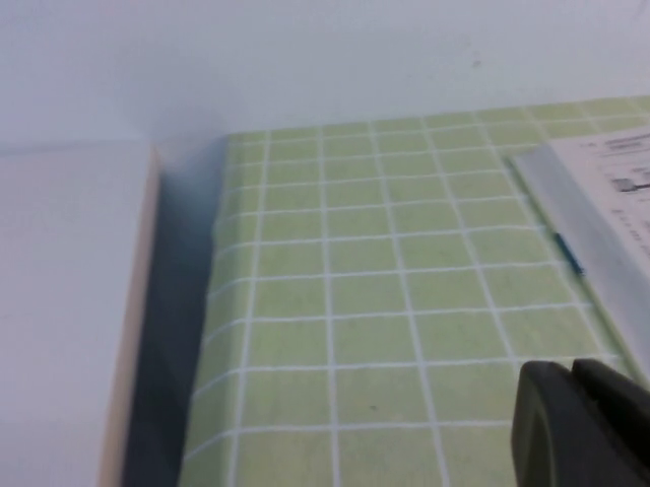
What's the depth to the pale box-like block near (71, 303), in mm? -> 423 millimeters
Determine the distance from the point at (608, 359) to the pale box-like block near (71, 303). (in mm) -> 337 millimeters
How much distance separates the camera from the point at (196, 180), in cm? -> 62.2 centimeters
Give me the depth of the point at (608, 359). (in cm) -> 32.0 centimeters
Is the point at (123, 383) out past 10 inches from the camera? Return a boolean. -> true
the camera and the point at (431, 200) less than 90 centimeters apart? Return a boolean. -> true
